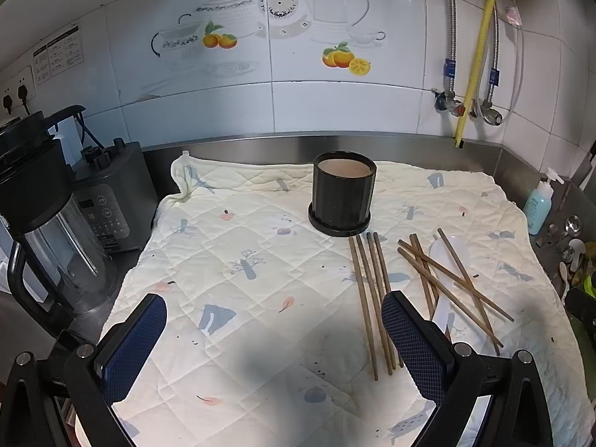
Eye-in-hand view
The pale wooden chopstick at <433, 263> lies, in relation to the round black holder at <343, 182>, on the right side of it in the image.
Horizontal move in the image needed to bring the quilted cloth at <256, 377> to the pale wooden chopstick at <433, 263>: right.
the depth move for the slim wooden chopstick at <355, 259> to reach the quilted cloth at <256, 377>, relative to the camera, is closer
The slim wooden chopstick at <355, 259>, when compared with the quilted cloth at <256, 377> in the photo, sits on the right.
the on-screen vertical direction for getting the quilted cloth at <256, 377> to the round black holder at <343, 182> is up
